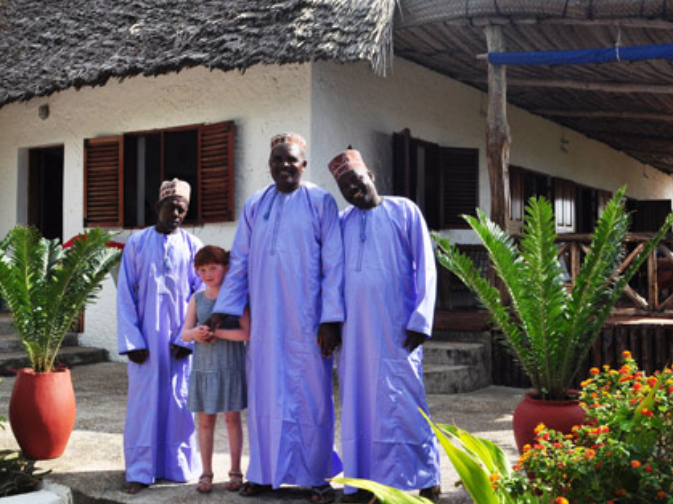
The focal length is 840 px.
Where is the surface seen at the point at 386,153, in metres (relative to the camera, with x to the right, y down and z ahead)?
(0.54, -1.08, 9.09)

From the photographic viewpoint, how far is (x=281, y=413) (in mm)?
4108

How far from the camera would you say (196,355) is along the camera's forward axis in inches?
170

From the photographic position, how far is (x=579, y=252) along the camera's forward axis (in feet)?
26.5

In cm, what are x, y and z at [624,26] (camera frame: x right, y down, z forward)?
(239, -187, 685)

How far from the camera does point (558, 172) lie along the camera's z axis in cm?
1257

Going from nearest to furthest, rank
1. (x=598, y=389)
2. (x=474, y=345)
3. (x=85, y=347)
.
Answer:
(x=598, y=389), (x=474, y=345), (x=85, y=347)

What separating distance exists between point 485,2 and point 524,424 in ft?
12.7

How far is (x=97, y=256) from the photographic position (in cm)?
530

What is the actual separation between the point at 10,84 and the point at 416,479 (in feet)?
23.4

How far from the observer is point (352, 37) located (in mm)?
6892

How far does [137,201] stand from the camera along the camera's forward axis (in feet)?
30.9

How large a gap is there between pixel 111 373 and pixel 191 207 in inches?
75.1

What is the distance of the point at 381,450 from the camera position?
4.02 m

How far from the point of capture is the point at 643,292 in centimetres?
1115

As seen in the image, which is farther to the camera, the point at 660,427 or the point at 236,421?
the point at 236,421

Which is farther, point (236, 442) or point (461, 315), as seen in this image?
point (461, 315)

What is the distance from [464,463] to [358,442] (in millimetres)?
842

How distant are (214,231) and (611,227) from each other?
5009mm

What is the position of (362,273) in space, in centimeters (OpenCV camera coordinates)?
(13, 10, 407)

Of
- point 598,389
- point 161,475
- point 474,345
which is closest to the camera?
point 598,389

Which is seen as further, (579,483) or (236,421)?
(236,421)

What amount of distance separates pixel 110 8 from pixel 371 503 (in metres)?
7.11
